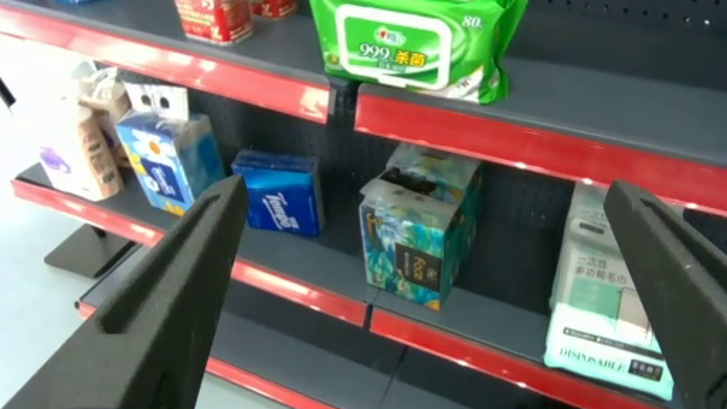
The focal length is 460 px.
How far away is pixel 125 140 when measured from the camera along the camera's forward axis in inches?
33.78

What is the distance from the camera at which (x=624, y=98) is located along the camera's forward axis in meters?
0.464

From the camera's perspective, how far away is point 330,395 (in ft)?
3.304

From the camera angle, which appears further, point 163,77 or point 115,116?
point 115,116

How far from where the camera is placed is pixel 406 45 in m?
0.443

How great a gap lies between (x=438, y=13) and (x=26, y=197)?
1082 millimetres

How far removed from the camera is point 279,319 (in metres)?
1.153

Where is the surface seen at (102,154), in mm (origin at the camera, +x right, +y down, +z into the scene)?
(-509, -96, 955)

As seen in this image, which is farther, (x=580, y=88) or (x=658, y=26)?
(x=658, y=26)

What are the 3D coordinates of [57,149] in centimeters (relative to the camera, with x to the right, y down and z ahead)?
(-58.7, -10.6, 94.3)

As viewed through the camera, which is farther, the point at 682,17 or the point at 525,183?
the point at 525,183

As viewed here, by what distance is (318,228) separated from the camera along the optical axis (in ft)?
2.853

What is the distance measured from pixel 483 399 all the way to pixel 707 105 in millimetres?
749

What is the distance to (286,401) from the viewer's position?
104.3 cm

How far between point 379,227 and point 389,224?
0.021 m

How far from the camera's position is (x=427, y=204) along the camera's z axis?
25.46 inches

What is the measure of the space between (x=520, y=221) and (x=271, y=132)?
538 millimetres
